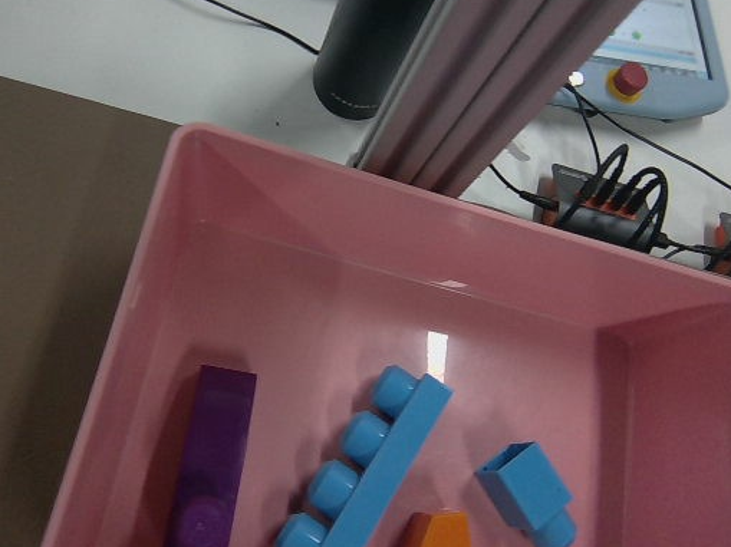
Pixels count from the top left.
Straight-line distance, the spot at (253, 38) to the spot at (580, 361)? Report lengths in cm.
39cm.

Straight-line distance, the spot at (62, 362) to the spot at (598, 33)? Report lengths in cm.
31cm.

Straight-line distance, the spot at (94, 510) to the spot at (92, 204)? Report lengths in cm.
18cm.

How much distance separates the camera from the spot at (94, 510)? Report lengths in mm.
317mm.

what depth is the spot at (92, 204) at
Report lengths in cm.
40cm.

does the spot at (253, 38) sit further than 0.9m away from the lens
No.

